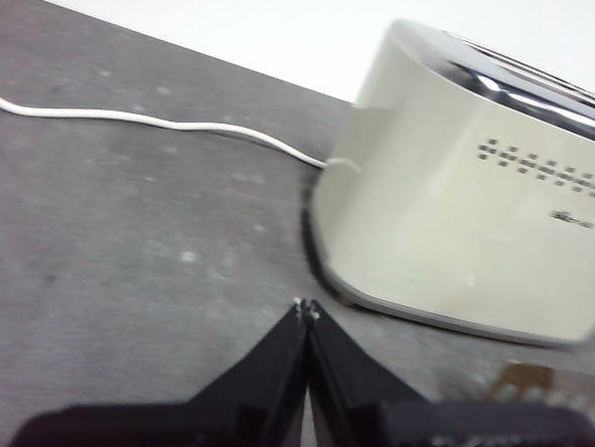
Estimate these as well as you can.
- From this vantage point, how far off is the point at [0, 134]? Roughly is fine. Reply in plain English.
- Estimated at 35 cm.
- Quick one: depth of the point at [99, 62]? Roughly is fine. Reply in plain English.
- Depth: 53 cm.
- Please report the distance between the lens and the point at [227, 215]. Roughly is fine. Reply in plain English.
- 37 cm or so.
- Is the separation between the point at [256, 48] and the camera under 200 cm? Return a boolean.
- true
